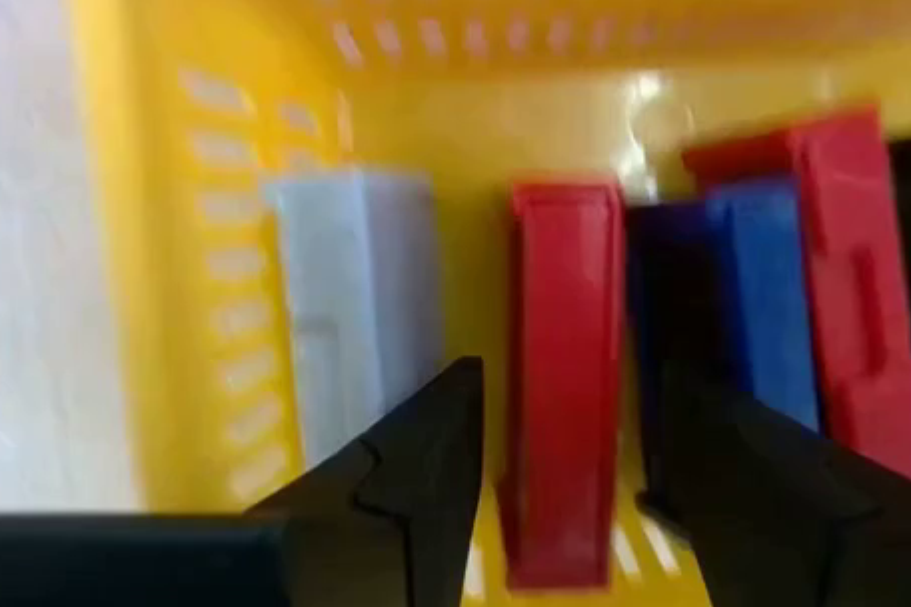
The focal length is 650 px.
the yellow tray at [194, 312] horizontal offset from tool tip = 49mm left
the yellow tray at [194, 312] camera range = 78mm
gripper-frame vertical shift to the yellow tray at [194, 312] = 24mm up
